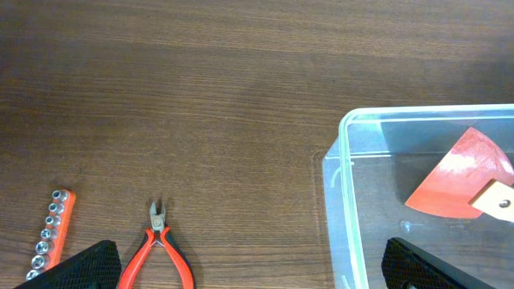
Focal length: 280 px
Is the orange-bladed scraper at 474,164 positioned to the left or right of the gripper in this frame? right
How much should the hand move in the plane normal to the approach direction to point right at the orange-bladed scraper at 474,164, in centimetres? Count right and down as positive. (21.9, 5.6)
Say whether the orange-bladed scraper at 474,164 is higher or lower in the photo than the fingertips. higher
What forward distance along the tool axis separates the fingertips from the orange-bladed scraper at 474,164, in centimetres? 17.1
